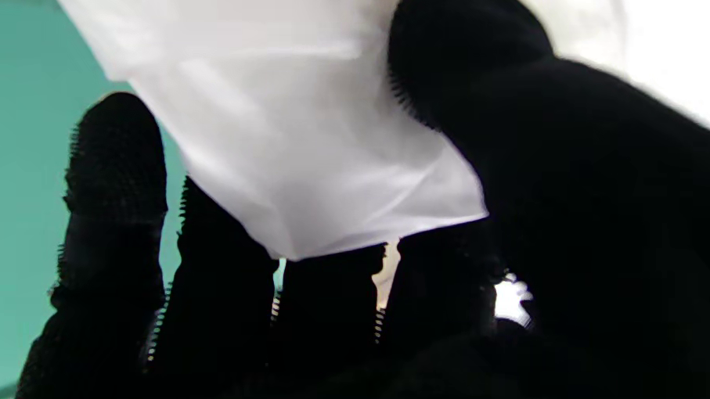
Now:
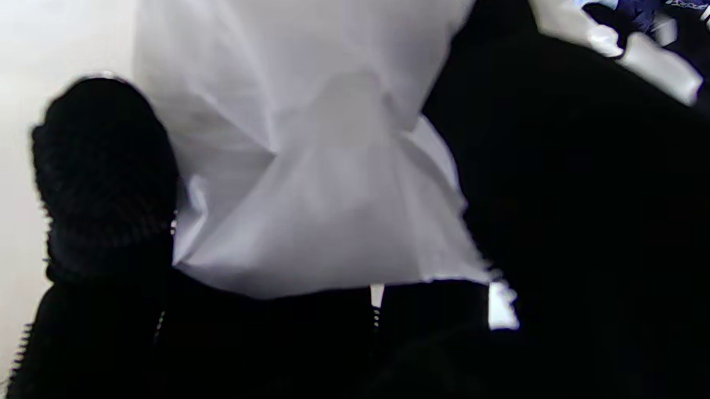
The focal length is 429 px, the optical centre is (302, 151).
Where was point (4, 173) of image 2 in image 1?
out of view
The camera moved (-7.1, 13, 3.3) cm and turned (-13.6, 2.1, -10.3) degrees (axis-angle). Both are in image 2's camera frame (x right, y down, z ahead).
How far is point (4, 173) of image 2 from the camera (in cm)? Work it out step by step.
In image 1: out of view, so can't triangulate
Depth by eye ≈ 45.5 cm
